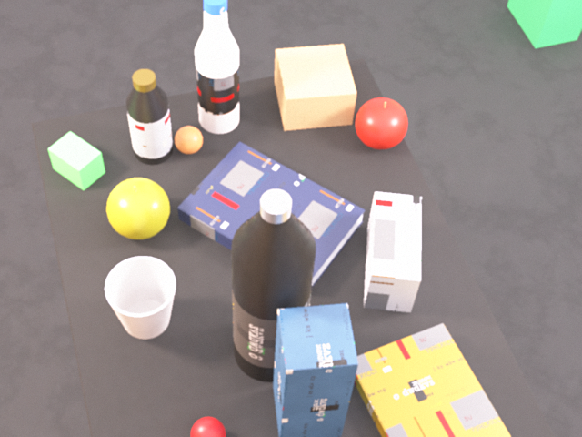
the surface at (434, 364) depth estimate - 3.5 feet.
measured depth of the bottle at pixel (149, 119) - 3.9 feet.
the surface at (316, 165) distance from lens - 4.2 feet.
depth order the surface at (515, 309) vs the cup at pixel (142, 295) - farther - The surface at (515, 309).
